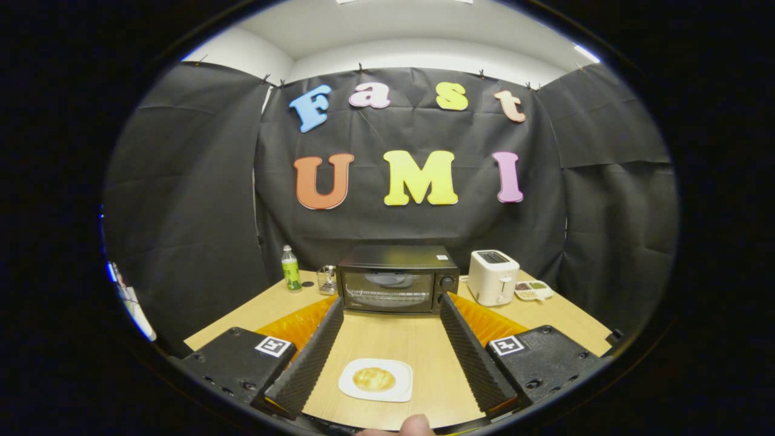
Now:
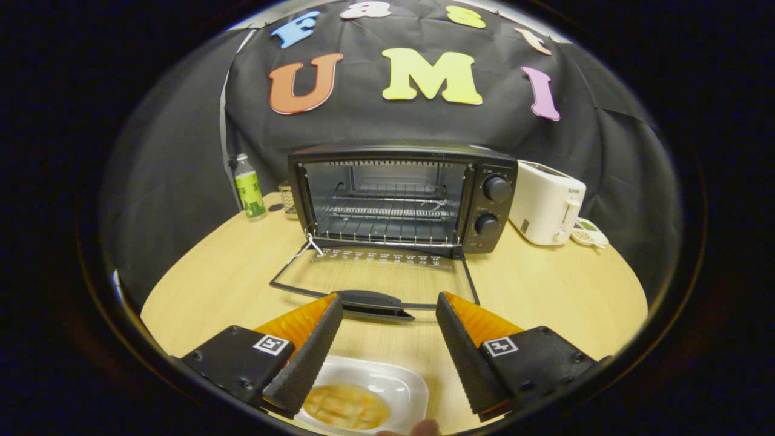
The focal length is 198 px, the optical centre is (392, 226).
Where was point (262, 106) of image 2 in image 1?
[290, 195]
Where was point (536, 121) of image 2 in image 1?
[502, 207]
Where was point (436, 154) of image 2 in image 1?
[413, 270]
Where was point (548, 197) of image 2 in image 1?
[488, 278]
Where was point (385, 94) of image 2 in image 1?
[386, 201]
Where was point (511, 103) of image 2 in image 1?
[480, 197]
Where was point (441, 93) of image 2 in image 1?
[427, 197]
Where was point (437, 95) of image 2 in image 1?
[424, 200]
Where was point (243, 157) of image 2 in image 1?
[288, 249]
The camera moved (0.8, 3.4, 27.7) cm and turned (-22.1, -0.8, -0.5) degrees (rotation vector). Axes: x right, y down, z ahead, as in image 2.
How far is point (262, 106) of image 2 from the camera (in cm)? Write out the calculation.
Same point in image 1: (290, 195)
Lens distortion: too large to triangulate
Depth: about 51.2 cm
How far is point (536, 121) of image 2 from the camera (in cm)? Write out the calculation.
Same point in image 1: (502, 207)
Lens distortion: too large to triangulate
Depth: about 50.1 cm
